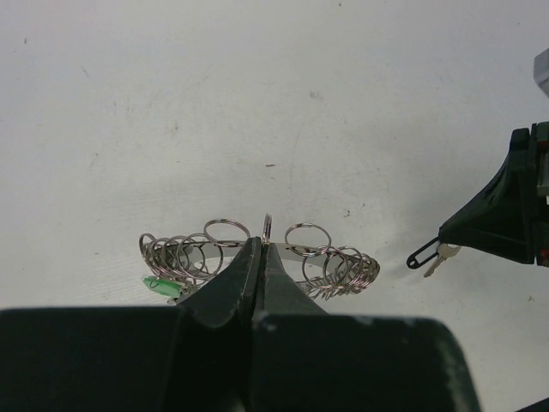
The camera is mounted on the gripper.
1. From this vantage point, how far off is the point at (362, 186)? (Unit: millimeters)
About 436 millimeters from the camera.
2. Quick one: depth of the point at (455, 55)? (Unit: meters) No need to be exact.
I'd say 0.55 meters.
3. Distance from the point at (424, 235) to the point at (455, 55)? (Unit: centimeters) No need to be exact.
I get 33 centimeters.
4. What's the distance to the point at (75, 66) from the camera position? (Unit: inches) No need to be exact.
16 inches, roughly.
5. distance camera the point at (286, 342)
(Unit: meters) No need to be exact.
Around 0.03 meters.
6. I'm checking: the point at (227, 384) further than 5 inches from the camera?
no
